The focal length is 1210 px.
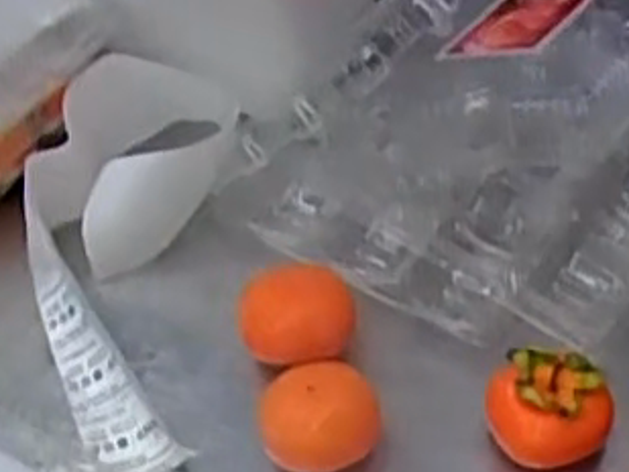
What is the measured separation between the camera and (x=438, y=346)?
599mm

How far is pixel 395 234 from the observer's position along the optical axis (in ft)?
2.01

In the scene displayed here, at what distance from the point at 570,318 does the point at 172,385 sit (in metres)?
0.19

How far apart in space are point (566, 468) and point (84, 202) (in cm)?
28.6

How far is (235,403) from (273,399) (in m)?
0.04

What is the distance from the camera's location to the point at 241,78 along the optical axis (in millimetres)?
710

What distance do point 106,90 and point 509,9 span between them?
0.23 meters

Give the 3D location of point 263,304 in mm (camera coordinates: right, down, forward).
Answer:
(-24, 33, 581)

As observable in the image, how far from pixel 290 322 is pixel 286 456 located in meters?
0.07

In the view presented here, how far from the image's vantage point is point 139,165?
2.035 ft

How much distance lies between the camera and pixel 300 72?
2.284 feet

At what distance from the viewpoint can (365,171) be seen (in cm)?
58.9

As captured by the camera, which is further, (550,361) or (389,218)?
(389,218)

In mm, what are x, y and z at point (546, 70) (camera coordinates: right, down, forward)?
(107, -77, 557)

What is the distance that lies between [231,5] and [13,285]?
0.614 ft

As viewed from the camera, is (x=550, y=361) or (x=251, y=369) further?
(x=251, y=369)

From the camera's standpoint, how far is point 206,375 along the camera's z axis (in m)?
0.59

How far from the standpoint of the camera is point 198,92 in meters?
0.69

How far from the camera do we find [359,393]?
1.736 ft

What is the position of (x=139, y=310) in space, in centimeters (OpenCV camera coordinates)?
(-8.8, 3.8, 62.3)
